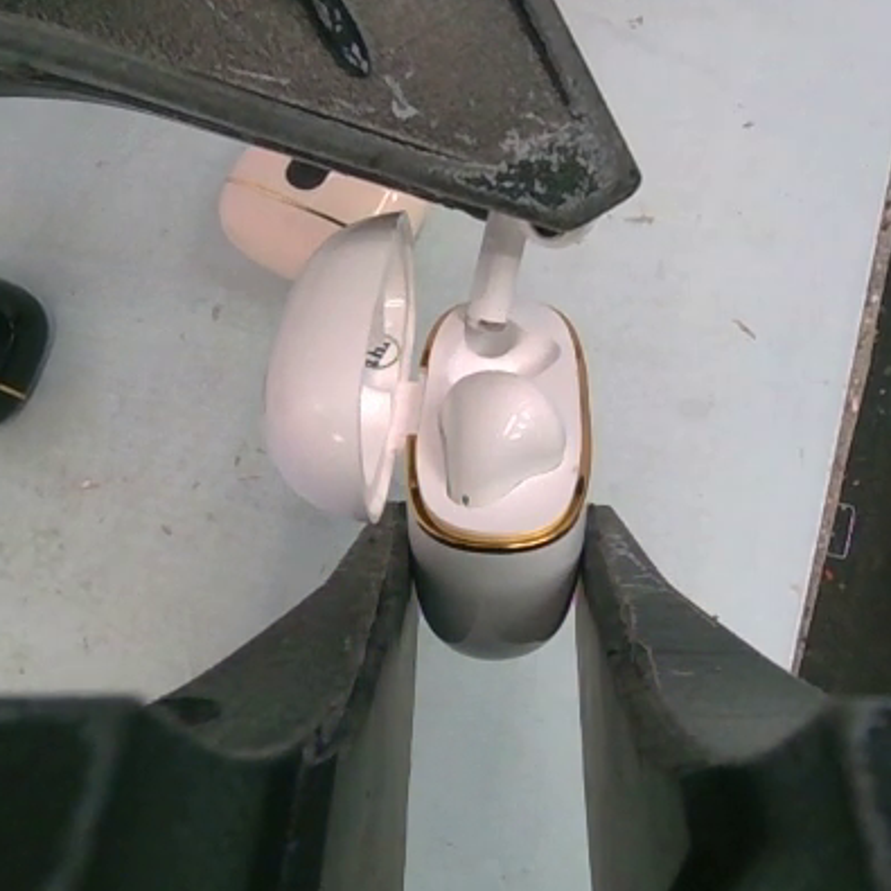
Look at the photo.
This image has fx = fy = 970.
depth at the white charging case near (353, 409)	10.6 centimeters
width of the earbud near (499, 425) in scene	1.4 centimeters
